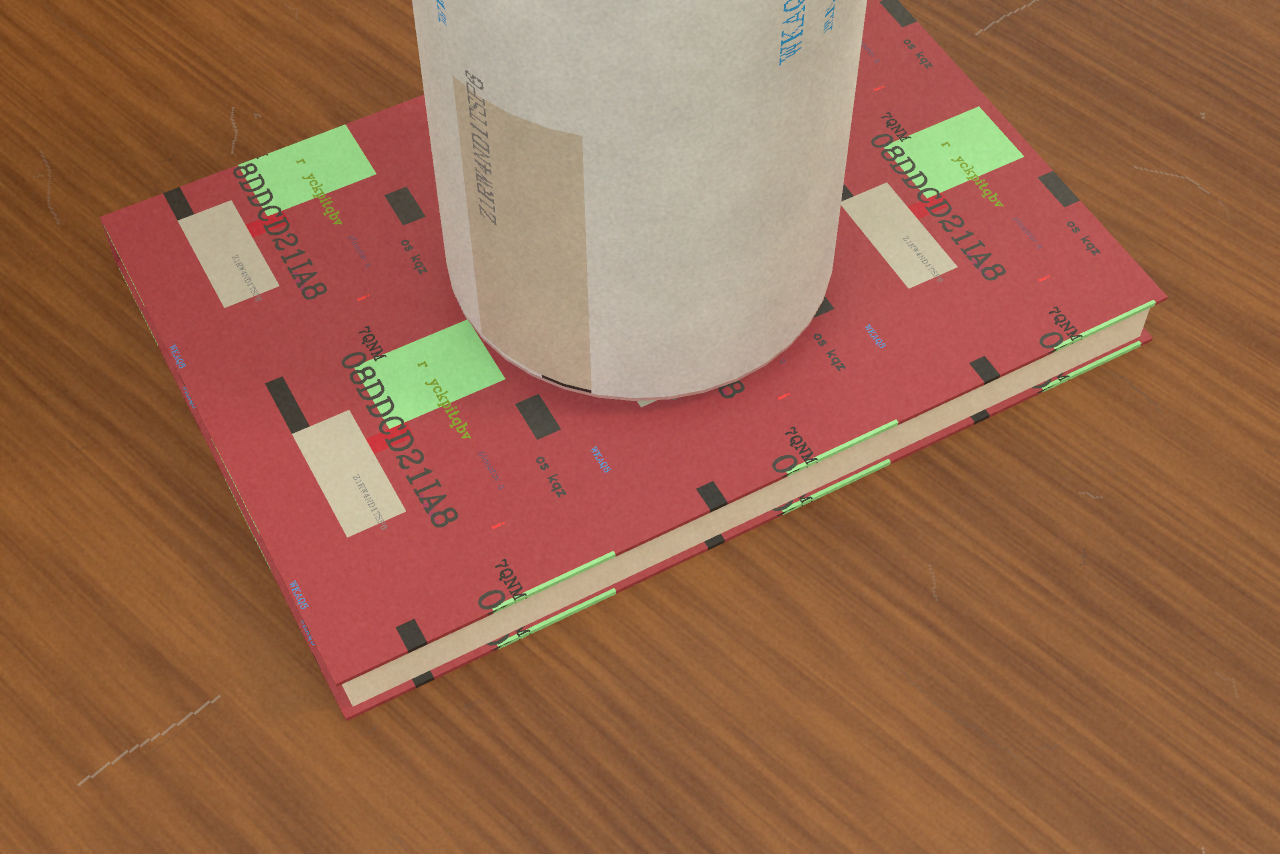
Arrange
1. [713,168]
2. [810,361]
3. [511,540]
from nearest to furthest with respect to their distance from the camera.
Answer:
[713,168] < [511,540] < [810,361]

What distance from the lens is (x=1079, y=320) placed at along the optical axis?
0.355 m

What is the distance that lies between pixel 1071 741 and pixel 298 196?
18.1 centimetres

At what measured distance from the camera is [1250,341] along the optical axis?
37.0 cm

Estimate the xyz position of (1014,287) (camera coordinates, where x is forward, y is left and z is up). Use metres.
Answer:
(0.360, -0.072, 0.027)

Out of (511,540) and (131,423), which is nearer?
(511,540)

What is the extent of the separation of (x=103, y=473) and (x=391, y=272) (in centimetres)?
6.6

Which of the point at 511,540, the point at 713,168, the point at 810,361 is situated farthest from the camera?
the point at 810,361

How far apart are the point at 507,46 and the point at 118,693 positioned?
13.4 cm

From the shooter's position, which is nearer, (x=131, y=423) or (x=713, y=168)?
(x=713, y=168)

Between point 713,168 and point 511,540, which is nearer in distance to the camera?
point 713,168

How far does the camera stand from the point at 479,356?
351mm

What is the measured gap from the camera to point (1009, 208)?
37.2 cm

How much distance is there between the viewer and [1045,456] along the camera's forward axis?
0.354m

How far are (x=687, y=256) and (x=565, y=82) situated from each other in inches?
1.68

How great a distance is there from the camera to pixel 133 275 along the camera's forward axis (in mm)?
362

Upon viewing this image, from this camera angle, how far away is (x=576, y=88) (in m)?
0.278

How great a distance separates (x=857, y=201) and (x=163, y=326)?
0.136m

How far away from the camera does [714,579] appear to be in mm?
339

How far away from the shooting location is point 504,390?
34.6 centimetres

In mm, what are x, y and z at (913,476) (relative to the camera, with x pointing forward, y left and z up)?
(352, -51, -9)

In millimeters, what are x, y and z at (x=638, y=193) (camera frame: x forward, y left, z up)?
(294, 0, 37)

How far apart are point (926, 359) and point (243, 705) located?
13.8cm
